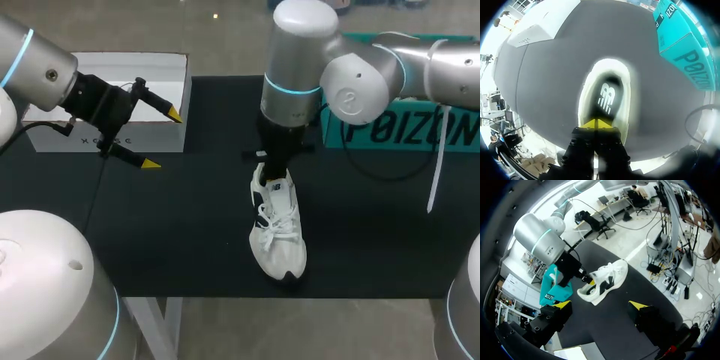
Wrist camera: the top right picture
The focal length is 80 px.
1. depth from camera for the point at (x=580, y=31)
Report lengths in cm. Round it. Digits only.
20
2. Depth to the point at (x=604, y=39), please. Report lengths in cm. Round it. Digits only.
19
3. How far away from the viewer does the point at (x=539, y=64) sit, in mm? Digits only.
218
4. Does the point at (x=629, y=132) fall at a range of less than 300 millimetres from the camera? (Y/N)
Y.
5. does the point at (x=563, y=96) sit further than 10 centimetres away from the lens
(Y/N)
Y.
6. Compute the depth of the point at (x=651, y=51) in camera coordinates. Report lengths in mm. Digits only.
182
